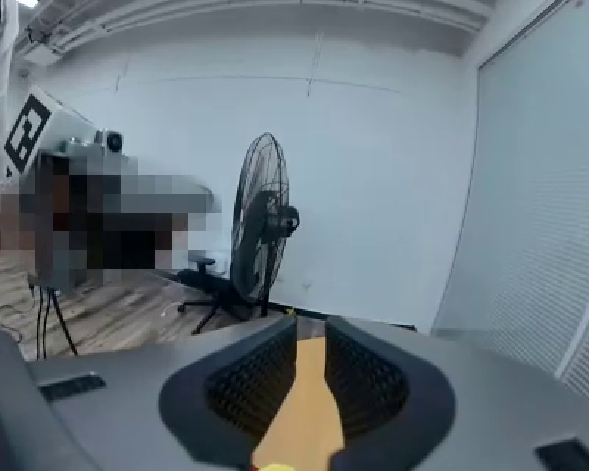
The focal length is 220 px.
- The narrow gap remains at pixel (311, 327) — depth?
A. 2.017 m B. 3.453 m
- A
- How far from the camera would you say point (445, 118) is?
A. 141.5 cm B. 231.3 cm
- A
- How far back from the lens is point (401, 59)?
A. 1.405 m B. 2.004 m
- A
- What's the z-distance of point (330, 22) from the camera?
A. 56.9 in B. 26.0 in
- A
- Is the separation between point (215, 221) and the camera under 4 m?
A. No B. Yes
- B
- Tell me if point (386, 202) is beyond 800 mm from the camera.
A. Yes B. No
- A
